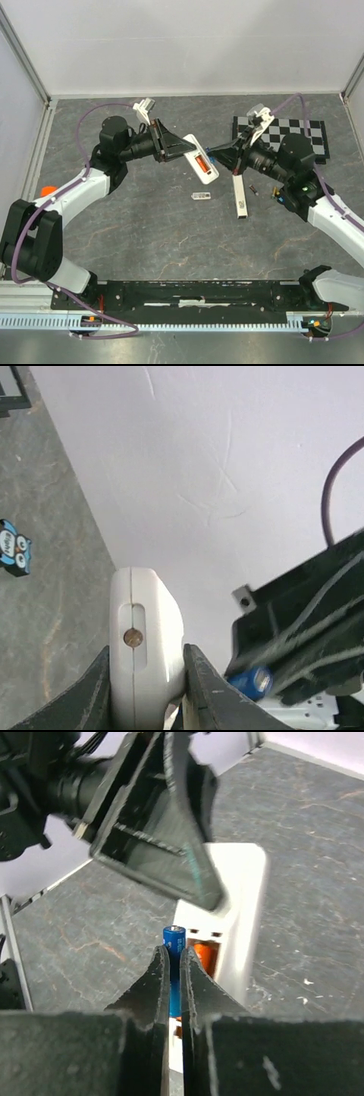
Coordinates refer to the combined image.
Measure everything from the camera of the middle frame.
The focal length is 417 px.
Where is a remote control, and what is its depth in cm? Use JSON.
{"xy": [146, 644], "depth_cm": 11.2}
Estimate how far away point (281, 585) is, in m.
0.26
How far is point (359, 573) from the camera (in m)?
0.22
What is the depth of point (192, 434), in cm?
68.6
